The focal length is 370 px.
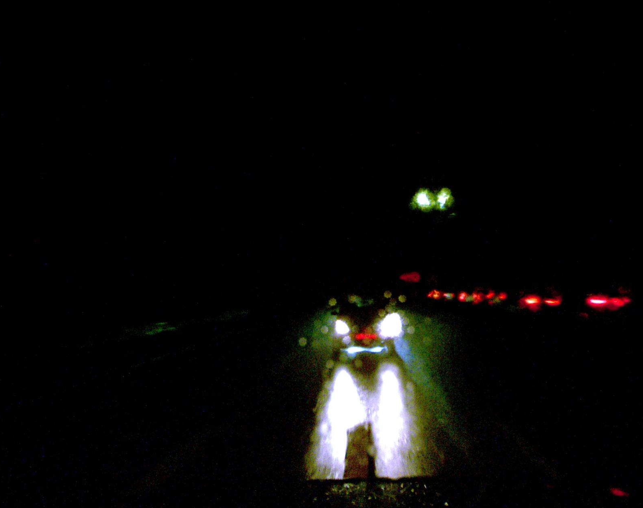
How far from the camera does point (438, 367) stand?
7.36 metres

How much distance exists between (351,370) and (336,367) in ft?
2.54

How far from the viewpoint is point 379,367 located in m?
7.64

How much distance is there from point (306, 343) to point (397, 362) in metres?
4.56

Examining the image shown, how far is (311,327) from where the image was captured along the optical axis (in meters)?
17.1

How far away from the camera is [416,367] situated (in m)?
7.50

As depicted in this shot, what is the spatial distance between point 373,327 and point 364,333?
0.94 ft

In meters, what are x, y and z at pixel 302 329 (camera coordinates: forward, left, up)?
(16.54, 0.87, -3.37)

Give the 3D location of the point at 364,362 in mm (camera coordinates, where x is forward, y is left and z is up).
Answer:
(8841, -1044, -2663)

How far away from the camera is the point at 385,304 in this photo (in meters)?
11.0

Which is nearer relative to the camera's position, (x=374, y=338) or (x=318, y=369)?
(x=318, y=369)

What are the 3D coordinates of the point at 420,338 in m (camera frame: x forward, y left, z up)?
(11.79, -3.28, -2.78)

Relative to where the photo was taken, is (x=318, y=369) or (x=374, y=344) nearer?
(x=318, y=369)

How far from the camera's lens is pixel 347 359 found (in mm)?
8525

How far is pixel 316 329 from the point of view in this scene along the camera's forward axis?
54.5 ft

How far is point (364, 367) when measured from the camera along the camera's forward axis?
8763mm

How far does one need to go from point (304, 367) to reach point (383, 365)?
1819mm

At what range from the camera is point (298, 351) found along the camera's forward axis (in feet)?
35.0

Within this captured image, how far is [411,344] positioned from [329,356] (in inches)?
108

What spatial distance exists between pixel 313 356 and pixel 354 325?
1604 mm
